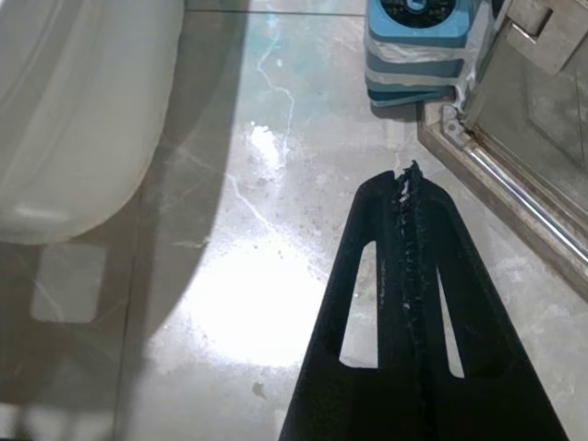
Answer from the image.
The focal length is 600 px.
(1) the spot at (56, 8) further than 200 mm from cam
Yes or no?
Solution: yes
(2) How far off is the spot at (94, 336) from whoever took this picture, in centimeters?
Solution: I'd say 68.5 cm.
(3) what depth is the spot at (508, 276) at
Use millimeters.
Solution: I'd estimate 675 mm.
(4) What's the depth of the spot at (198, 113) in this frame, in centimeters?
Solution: About 75.4 cm from the camera.
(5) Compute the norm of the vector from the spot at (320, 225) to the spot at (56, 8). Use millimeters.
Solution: My estimate is 386 mm.
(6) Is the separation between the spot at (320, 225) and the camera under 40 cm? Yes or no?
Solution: no
